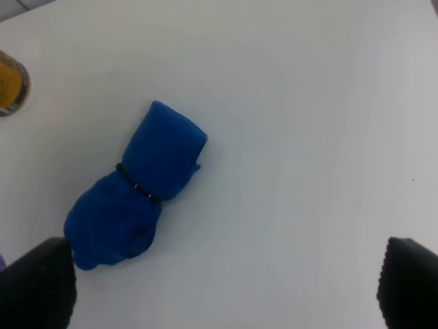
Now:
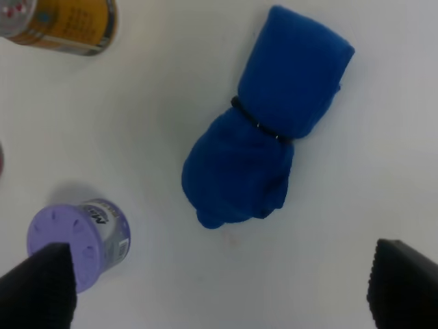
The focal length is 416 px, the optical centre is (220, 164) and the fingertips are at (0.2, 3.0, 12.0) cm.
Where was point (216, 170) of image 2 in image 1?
[96, 217]
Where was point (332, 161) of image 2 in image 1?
[191, 222]
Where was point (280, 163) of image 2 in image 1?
[149, 216]
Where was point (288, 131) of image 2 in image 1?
[157, 192]
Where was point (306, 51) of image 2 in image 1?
[173, 133]
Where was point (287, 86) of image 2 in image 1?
[159, 157]
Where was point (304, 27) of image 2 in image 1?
[173, 117]
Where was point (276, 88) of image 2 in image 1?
[150, 158]
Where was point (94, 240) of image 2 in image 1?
out of view
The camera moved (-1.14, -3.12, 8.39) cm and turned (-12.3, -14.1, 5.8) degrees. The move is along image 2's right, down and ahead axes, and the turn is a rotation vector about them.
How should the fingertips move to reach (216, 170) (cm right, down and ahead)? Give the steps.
In image 1: (96, 217)
Lens distortion: small
Corrected for the turn = (96, 217) rotated by (12.3, 14.1, -5.8) degrees = (204, 133)
Shift in y = 133 - 170 = -37 px
Pixels from centre = 133 - 164 = -31 px
Depth = (focal length * move down - pixels from centre * move ahead) / shift = (416 * (-3.12) - (-31) * 8.39) / (-37) = (-1297.92 - (-260.09)) / (-37) = -1037.83 / (-37) = 28.0 cm
Right of the camera = (x - centre x) * depth / focal length = (216 - 220) * 28.0 / 416 = -0.3 cm
Down from the camera = (y - centre y) * depth / focal length = (170 - 164) * 28.0 / 416 = 0.4 cm
Offset = (right, down, depth) - fingertips = (-0.3, 0.4, 28.0) - (0.2, 3.0, 12.0) = (-0.5, -2.6, 16.0) cm
Between the fingers? no
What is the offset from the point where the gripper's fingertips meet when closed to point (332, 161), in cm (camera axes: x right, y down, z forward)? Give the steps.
In image 1: (191, 222)
Lens distortion: small
Corrected for the turn = (191, 222) rotated by (12.3, 14.1, -5.8) degrees = (296, 130)
Shift in x = 296 - 332 = -36 px
Pixels from centre = 296 - 220 = 76 px
Depth = (focal length * move right - pixels from centre * move ahead) / shift = (416 * (-1.14) - 76 * 8.39) / (-36) = (-474.24 - 637.64) / (-36) = -1111.88 / (-36) = 30.9 cm
Right of the camera = (x - centre x) * depth / focal length = (332 - 220) * 30.9 / 416 = 8.3 cm
Down from the camera = (y - centre y) * depth / focal length = (161 - 164) * 30.9 / 416 = -0.2 cm
Offset = (right, down, depth) - fingertips = (8.3, -0.2, 30.9) - (0.2, 3.0, 12.0) = (8.1, -3.2, 18.9) cm
Between the fingers? no
